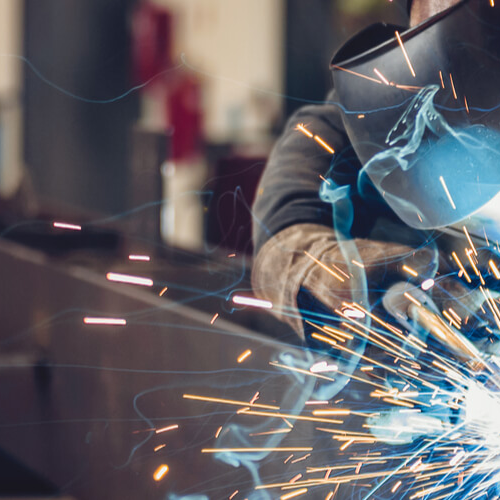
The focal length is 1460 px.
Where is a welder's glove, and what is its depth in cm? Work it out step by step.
Pixel: (328, 272)
Opposite edges: (252, 279), (436, 263)
Size in the image = sqrt((436 - 252)^2 + (279 - 263)^2) = 185 px
True size ≈ 18.0 cm
Distance from the camera = focal length * true size / size in the image = 1460 * 18.0 / 185 = 142.1 cm
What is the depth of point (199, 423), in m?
1.601
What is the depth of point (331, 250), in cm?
142.5
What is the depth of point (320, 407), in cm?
141.3
